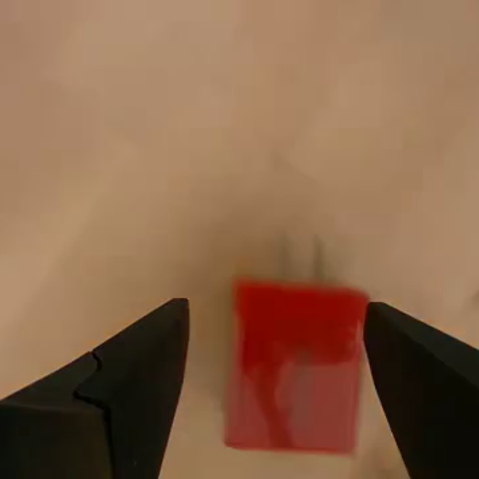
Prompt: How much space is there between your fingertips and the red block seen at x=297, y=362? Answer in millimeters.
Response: 38 mm

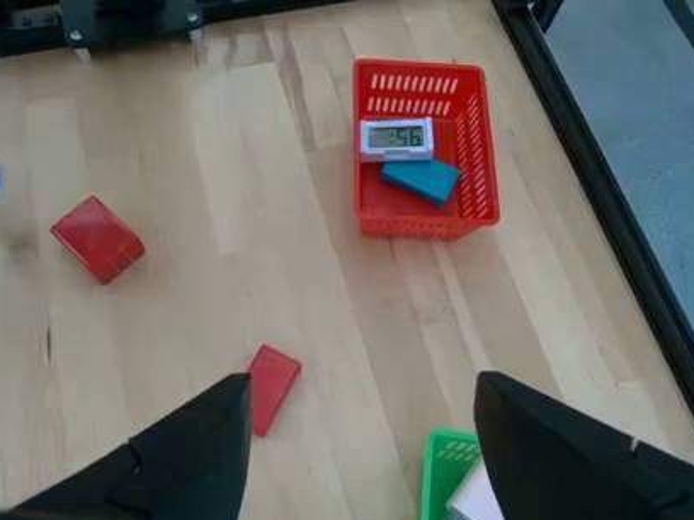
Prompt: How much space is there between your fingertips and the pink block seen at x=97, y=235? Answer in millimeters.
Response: 379 mm

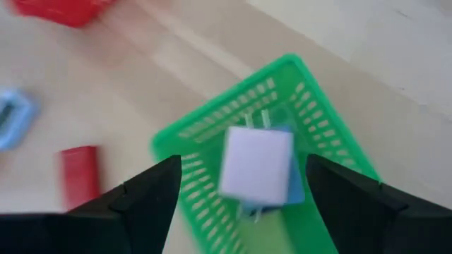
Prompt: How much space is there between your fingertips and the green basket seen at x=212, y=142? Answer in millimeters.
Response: 85 mm

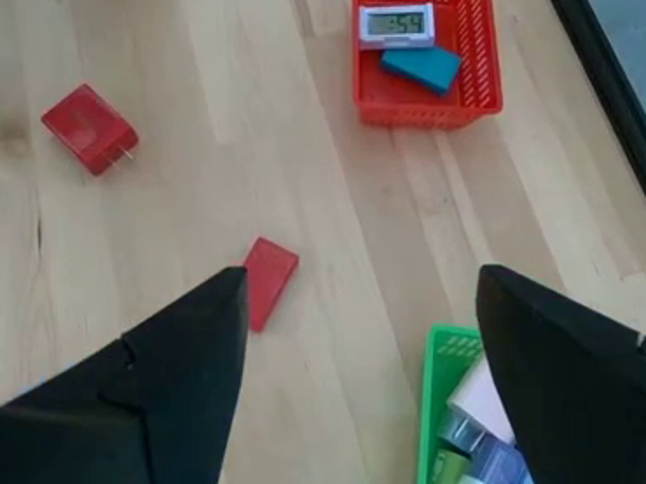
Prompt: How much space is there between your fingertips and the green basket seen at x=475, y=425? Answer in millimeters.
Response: 295 mm

